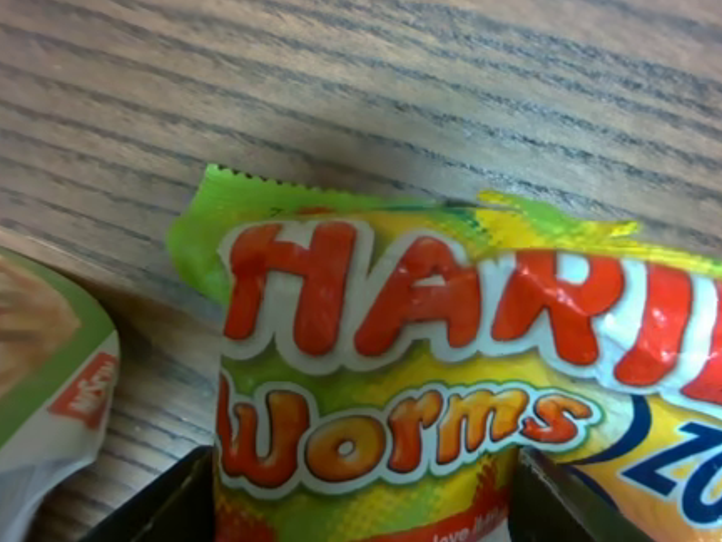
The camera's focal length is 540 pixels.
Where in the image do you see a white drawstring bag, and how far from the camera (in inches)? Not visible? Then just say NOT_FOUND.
NOT_FOUND
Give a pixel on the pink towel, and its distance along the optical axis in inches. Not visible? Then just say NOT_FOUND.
NOT_FOUND
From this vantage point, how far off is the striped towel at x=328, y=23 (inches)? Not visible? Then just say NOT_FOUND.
NOT_FOUND
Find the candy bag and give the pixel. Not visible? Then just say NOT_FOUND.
x=503, y=365
